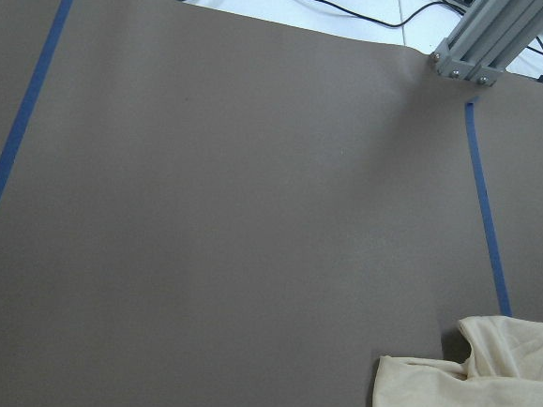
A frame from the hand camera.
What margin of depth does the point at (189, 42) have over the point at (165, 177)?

0.07 m

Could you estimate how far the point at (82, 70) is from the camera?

0.36 m

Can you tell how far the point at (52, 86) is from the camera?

0.35 m

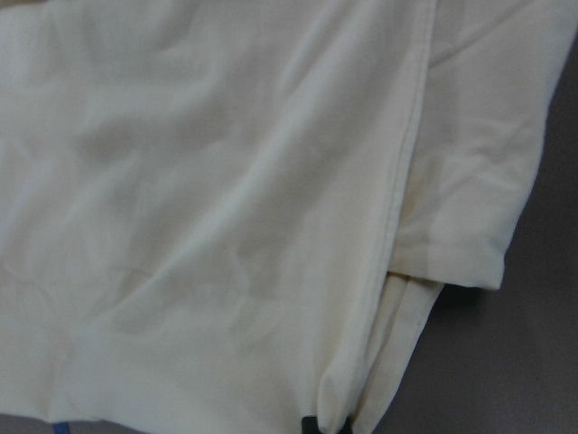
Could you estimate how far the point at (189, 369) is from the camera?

0.19 m

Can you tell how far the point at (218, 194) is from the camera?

0.19 m

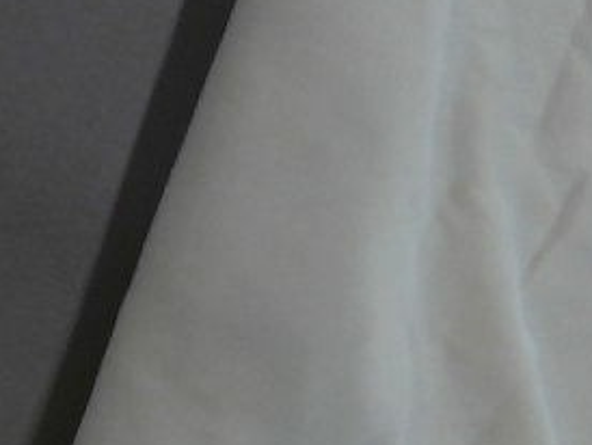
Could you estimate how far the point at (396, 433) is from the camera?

0.17 m

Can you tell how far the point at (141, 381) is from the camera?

0.15 m

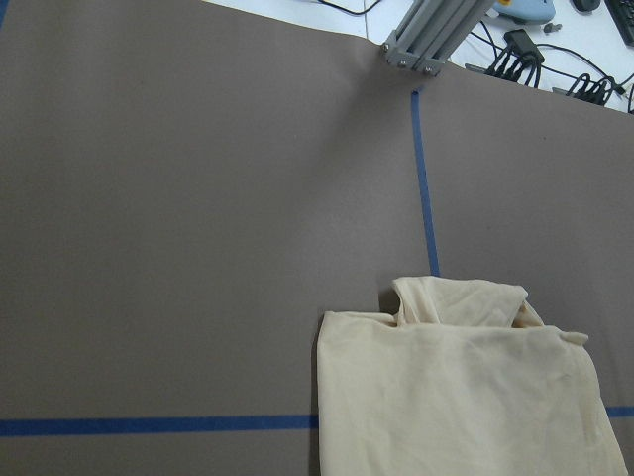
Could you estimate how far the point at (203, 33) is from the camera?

0.45 m

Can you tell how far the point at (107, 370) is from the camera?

0.31 m

